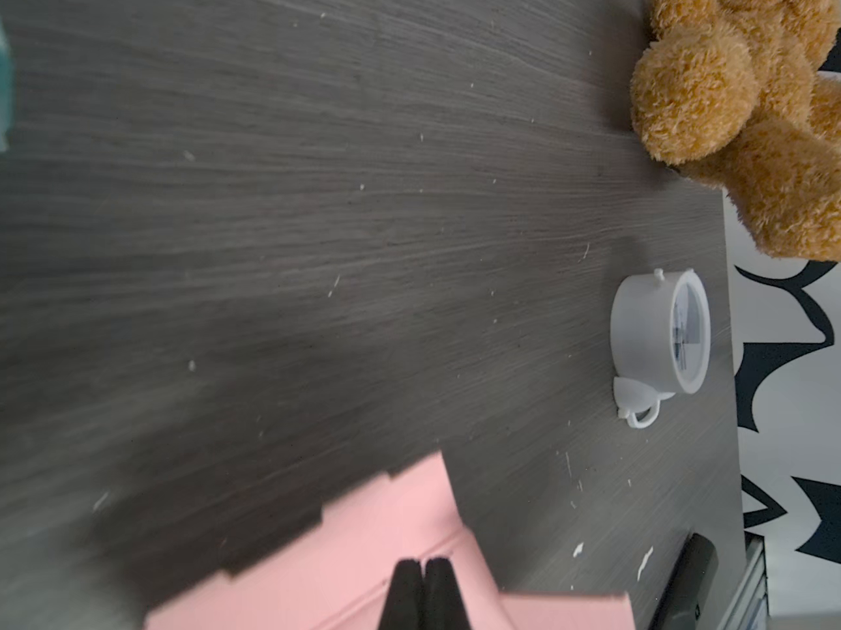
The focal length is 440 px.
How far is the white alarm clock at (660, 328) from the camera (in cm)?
30.5
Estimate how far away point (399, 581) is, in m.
0.084
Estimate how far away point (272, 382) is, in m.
0.158
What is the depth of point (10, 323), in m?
0.113
